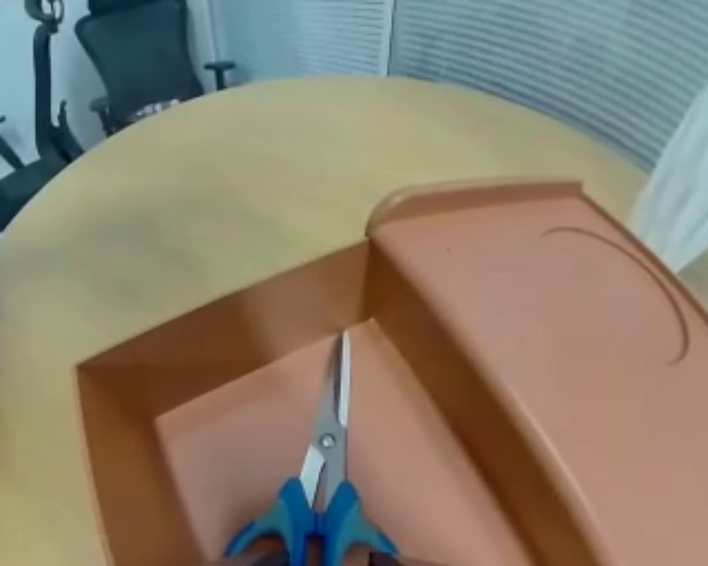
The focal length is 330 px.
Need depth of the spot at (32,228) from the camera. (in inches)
11.4
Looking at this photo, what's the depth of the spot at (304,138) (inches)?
16.3
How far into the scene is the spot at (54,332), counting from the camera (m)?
0.195
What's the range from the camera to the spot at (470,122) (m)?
0.509
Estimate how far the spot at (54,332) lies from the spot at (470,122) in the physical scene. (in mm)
570
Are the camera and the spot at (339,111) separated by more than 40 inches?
no
